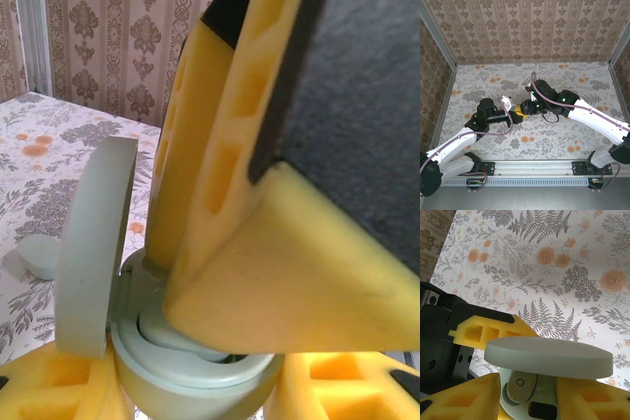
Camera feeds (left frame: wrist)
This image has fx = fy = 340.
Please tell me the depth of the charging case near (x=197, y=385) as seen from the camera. About 6.1 centimetres
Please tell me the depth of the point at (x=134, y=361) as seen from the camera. About 6.5 centimetres
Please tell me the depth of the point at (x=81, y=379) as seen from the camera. About 6.6 centimetres
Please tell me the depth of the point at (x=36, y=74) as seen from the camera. About 76.8 centimetres
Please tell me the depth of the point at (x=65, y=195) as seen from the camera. About 48.1 centimetres
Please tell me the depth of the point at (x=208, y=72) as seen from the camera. About 7.9 centimetres
